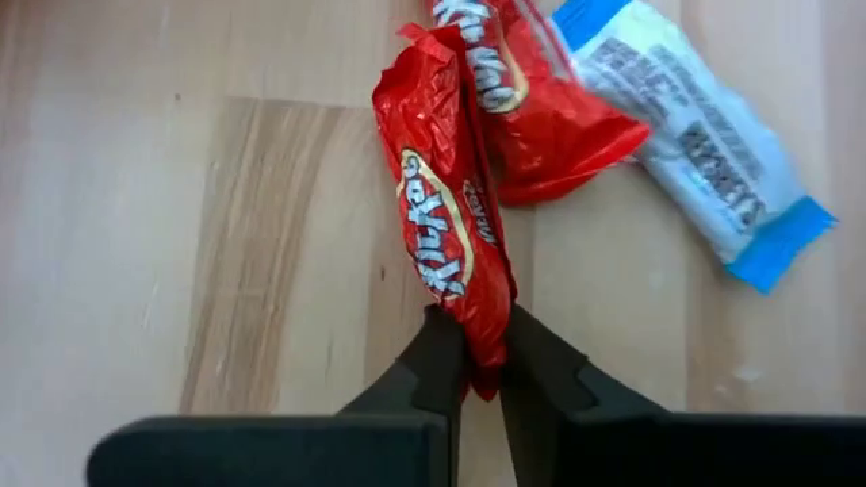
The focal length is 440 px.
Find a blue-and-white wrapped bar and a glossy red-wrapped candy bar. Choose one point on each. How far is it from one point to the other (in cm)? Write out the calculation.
Blue-and-white wrapped bar: pixel (704, 142), depth ~ 11.4 cm
Glossy red-wrapped candy bar: pixel (451, 241), depth ~ 9.2 cm
Gap in the image plane ~ 7.2 cm
Depth gap = 11.4 - 9.2 = 2.2 cm
Straight-line distance = sqrt(gap in the image plane**2 + depth gap**2) = sqrt(7.2**2 + 2.2**2) = 7.5 cm
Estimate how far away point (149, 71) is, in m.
0.114
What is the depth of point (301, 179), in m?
0.115
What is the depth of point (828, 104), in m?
0.133
